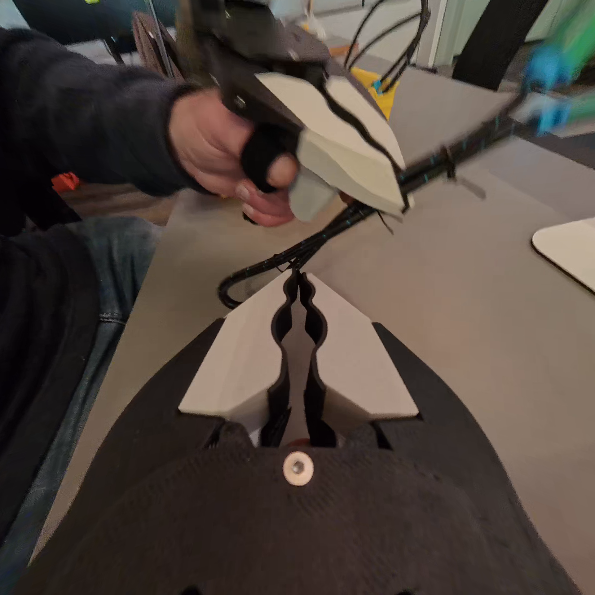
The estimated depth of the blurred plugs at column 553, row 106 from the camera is 107 mm.
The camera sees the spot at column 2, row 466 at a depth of 189 mm.
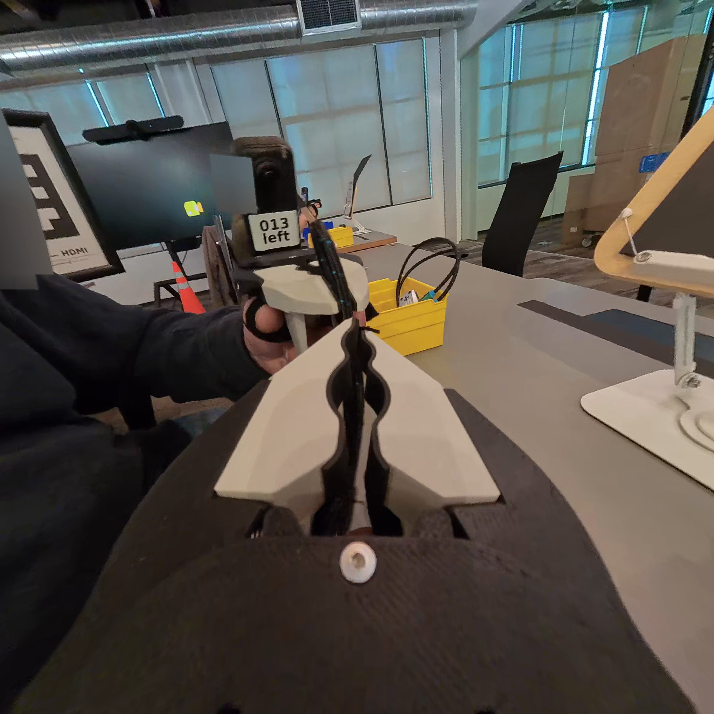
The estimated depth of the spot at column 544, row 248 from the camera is 3846 mm.
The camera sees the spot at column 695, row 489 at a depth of 266 mm.
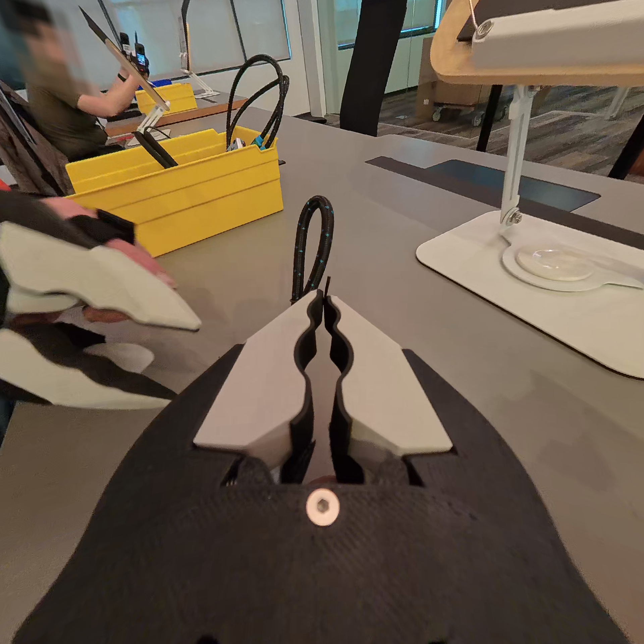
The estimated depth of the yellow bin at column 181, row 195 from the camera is 357 mm.
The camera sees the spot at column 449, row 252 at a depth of 309 mm.
